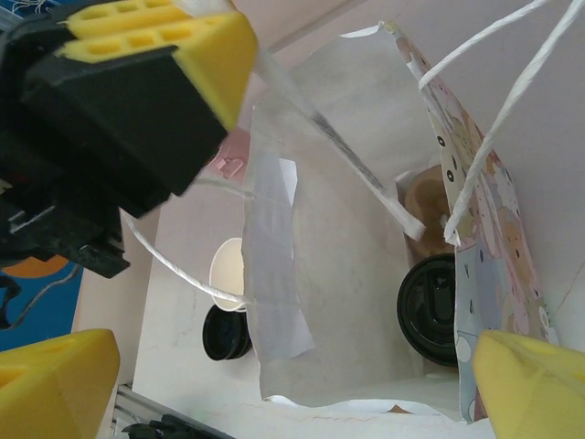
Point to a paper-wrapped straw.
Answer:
(339, 145)

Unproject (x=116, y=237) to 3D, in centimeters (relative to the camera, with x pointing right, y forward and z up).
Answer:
(-6.8, 14.0, -0.7)

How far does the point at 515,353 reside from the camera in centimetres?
7.8

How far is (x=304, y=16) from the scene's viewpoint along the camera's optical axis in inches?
26.46

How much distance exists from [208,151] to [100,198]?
1.75 inches

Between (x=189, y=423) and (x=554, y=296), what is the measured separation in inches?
23.54

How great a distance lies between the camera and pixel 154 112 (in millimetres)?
119

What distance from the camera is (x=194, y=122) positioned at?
0.126 m

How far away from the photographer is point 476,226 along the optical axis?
0.180m

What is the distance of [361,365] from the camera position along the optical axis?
285 millimetres

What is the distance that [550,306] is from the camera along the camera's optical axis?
0.335 meters

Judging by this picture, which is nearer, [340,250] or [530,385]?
[530,385]

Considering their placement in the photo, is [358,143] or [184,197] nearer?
[358,143]

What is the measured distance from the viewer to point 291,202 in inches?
11.19

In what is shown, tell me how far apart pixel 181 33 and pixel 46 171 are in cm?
6.3

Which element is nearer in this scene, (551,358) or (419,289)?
(551,358)

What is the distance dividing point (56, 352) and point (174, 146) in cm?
7.7

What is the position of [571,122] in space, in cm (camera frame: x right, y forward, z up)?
(28.2, 35.7, 9.8)
